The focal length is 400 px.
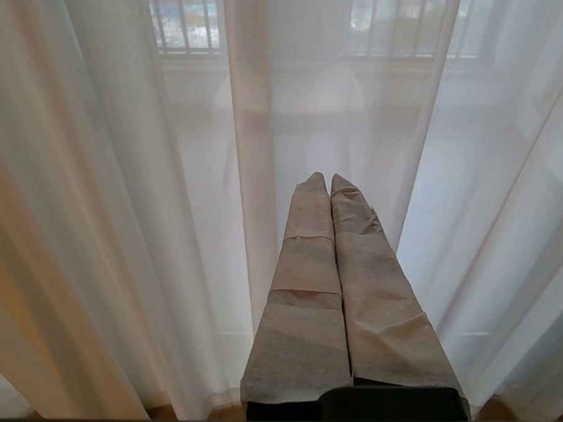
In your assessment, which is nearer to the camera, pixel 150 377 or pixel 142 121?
pixel 142 121

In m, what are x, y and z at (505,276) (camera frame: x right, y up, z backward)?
(0.451, -0.133, -0.796)

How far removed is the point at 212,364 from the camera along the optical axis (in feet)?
3.132

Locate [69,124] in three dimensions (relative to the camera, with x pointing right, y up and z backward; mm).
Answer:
(-290, 119, -558)

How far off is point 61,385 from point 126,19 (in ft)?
2.257

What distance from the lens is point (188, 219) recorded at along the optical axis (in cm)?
67.7

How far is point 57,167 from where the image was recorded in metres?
0.591

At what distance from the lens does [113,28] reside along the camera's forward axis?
0.491 meters

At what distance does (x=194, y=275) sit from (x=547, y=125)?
63.5 cm

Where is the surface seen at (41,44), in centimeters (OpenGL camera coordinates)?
(-28.9, 20.0, -49.1)

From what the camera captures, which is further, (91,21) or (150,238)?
(150,238)

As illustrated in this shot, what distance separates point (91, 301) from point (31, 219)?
21.7cm

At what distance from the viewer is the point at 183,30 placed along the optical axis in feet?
1.626

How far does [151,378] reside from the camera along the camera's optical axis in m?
0.912

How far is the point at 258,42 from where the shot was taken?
1.651ft

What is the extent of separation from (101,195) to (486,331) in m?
0.863

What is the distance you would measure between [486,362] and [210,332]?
0.678 m

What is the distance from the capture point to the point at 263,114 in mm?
563

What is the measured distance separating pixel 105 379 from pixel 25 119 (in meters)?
0.572

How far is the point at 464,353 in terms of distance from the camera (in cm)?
97.1
